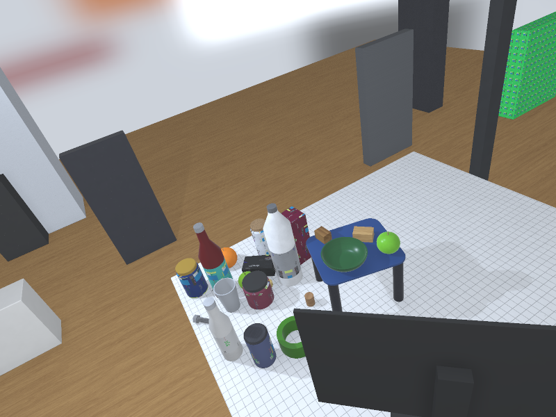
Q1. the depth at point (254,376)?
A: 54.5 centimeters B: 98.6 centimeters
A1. B

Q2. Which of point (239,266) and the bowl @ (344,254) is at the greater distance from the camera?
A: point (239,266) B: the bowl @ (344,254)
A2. A

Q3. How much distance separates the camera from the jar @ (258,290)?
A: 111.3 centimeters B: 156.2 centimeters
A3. A

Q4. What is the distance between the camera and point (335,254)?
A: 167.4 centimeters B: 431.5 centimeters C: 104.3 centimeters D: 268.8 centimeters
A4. C

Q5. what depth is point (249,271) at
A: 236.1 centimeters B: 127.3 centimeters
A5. B

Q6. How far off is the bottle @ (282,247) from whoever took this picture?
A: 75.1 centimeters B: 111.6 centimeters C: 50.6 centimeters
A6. B

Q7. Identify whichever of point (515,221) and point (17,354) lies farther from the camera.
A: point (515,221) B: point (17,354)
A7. B

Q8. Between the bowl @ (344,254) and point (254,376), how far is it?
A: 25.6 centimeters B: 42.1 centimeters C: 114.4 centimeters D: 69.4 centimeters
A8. B

